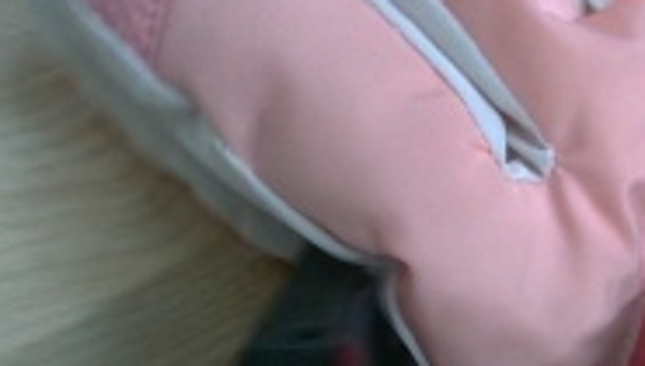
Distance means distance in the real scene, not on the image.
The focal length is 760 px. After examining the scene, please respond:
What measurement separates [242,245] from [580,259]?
0.051m

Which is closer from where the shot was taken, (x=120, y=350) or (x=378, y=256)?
(x=378, y=256)

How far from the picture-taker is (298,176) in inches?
3.33

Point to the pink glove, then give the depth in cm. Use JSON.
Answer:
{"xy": [430, 99], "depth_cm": 8.3}

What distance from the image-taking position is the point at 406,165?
0.270 ft

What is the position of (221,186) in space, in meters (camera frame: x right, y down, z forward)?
(-0.011, 0.001, 0.092)

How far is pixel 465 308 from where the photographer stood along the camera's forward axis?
8.1 cm

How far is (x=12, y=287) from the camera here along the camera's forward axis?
0.349 feet

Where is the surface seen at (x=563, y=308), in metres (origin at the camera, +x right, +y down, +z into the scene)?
(0.027, 0.014, 0.080)

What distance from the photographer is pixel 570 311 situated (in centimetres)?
8.0

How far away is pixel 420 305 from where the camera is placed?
0.083 meters

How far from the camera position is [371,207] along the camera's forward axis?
8.3cm

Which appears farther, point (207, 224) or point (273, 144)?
point (207, 224)

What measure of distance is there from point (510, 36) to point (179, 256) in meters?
0.057

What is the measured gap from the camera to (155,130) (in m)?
0.092
